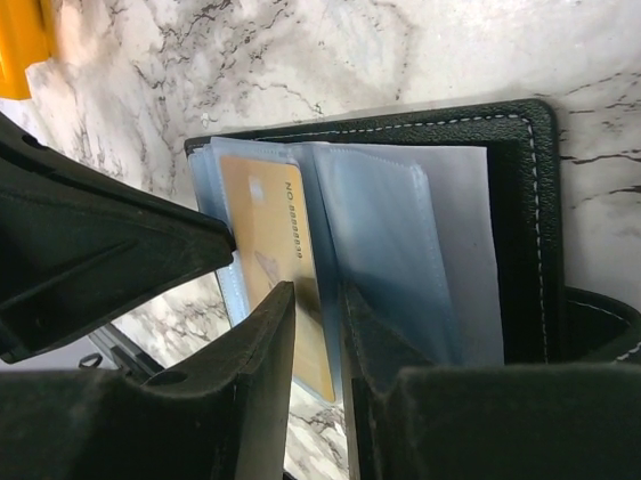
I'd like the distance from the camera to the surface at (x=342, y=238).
From the viewpoint of this photo, the surface at (x=342, y=238) is 13.5 cm away.
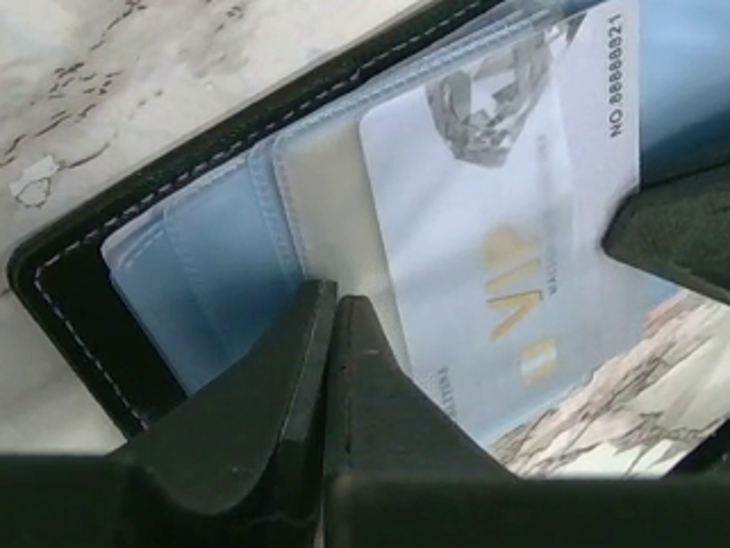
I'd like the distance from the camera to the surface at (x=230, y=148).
From the viewpoint of this photo, the surface at (x=230, y=148) is 13.0 cm away.
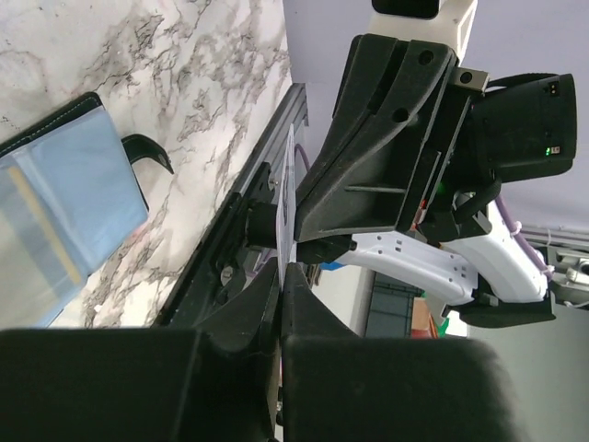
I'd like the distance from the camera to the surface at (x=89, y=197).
From the viewpoint of this photo, the surface at (x=89, y=197) is 23.4 cm away.
